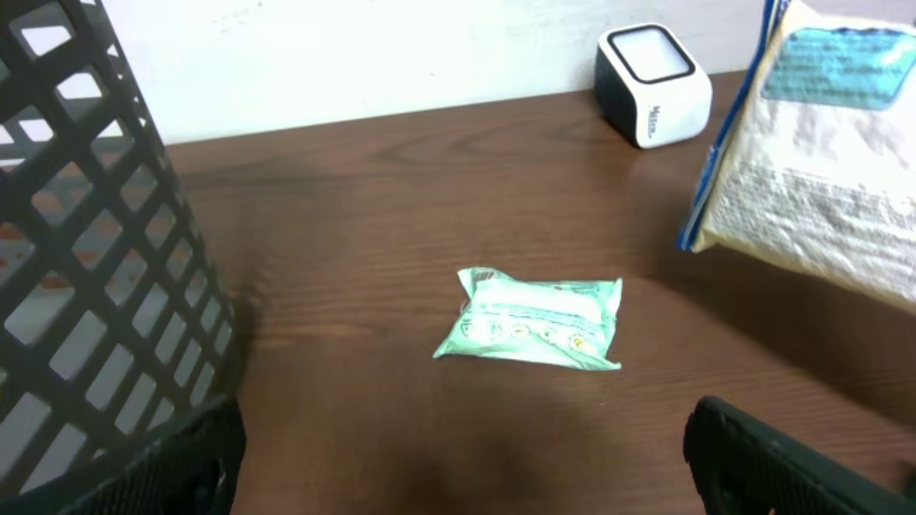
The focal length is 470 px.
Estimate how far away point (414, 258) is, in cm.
40.3
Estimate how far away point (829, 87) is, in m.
0.203
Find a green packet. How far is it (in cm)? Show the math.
Pixel: (541, 322)
Edge pixels: (462, 312), (614, 325)
Size in pixels = sqrt((614 - 462)^2 + (325 - 312)^2) = 153 px
Real size ≈ 10.9 cm
Distance = focal length * real size / size in pixels = 470 * 10.9 / 153 = 33.5 cm
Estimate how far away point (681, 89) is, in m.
0.457
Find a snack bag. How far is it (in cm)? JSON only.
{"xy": [806, 199], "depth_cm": 21.3}
